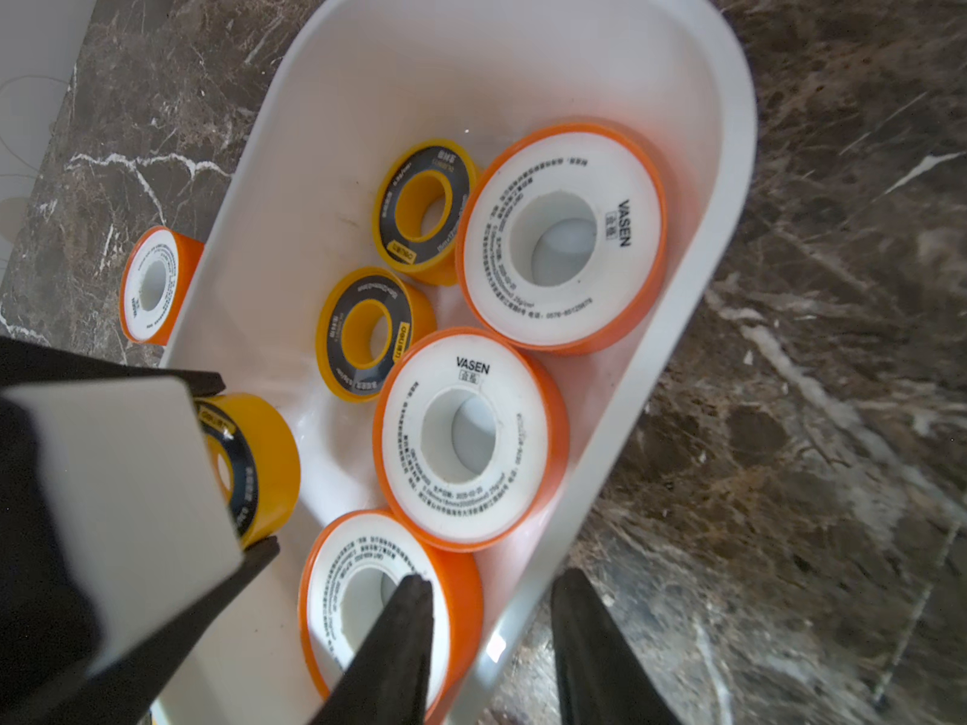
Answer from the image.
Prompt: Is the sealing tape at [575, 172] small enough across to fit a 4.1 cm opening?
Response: No.

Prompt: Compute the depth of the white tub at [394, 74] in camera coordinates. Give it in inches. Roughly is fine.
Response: 6 in.

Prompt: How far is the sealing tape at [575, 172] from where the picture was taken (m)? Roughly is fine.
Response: 0.13 m.

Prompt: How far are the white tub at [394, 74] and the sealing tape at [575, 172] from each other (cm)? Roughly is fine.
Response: 8 cm.

